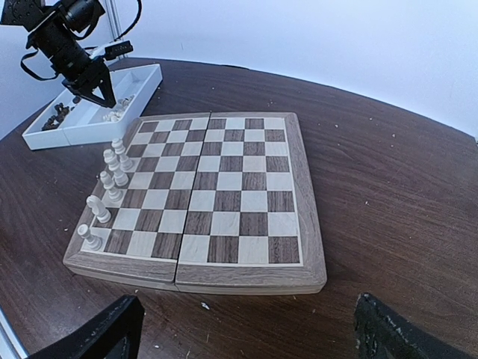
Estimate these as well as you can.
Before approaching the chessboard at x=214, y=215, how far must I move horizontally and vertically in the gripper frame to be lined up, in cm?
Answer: 3.3 cm left, then 6.0 cm down
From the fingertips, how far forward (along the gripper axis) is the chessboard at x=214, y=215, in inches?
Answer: 6.7 in
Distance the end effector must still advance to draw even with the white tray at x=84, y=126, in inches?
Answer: 13.0 in
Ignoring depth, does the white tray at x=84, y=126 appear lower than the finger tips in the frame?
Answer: no
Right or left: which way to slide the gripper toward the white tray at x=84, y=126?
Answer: left
